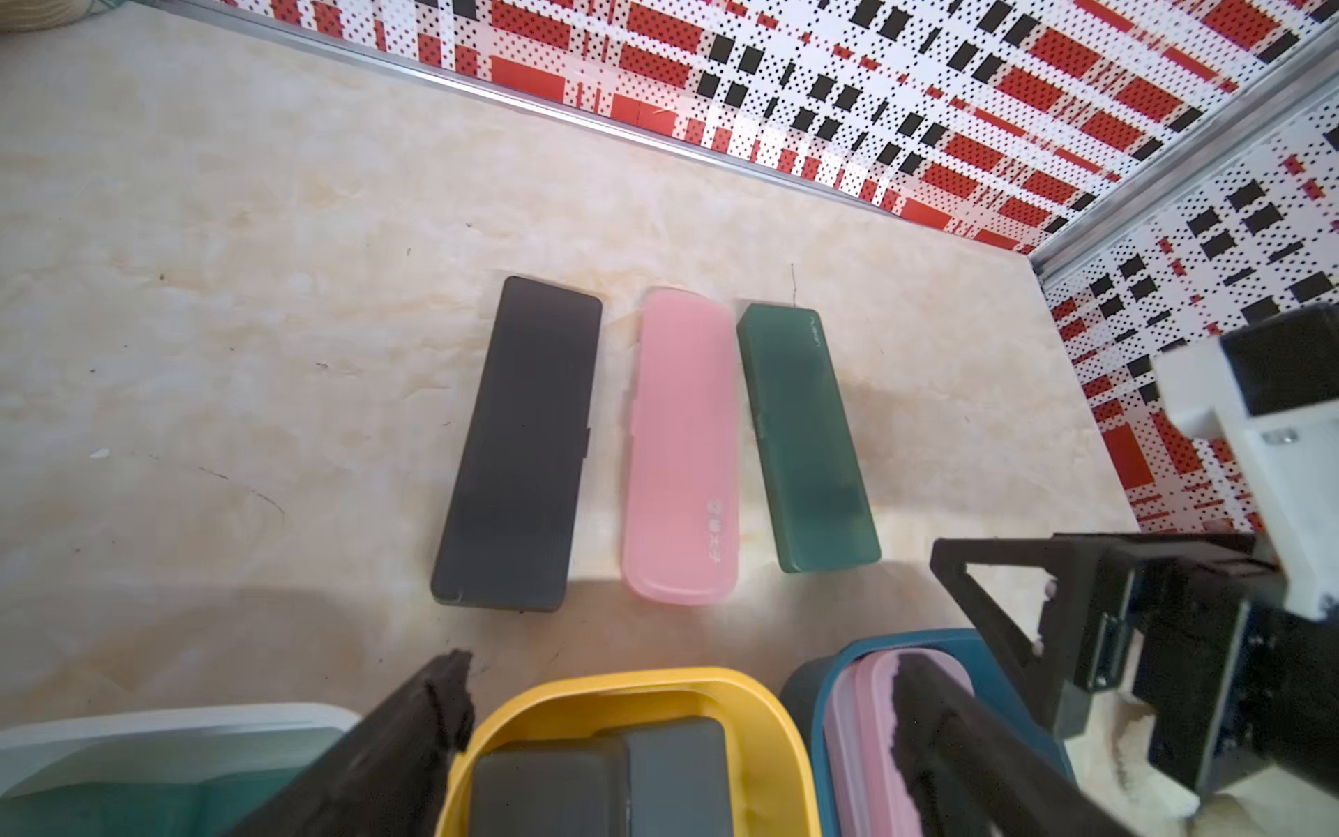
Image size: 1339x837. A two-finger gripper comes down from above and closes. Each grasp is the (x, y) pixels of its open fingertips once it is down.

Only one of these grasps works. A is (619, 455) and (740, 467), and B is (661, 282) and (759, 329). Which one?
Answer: A

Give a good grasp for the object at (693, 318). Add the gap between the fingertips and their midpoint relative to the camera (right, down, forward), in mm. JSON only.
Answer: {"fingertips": [[620, 421], [740, 443]], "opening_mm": 90, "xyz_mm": [5, 13, 336]}

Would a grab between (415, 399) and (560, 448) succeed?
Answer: No

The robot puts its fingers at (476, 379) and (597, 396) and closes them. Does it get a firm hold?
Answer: Yes

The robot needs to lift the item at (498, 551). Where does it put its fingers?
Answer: [[455, 423], [600, 448]]

